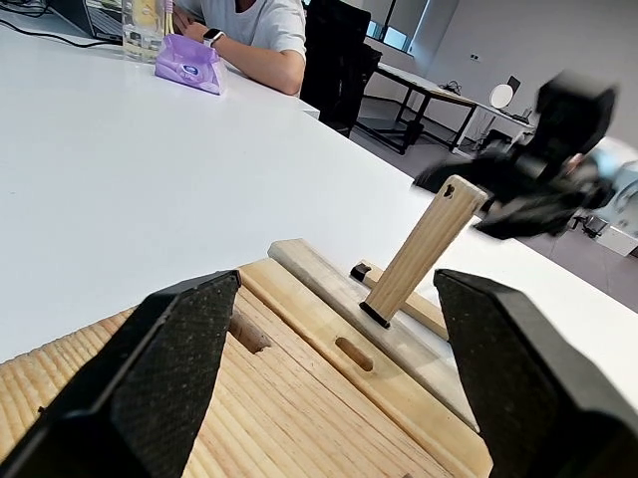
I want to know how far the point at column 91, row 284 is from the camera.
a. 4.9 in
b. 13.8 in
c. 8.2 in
c
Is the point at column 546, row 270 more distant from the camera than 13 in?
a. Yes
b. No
a
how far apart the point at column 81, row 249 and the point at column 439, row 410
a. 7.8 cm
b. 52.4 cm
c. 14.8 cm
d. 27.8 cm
d
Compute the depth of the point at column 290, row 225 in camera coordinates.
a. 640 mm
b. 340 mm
b
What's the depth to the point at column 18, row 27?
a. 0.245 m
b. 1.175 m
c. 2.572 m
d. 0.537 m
d
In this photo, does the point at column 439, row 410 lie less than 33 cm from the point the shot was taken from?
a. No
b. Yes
b
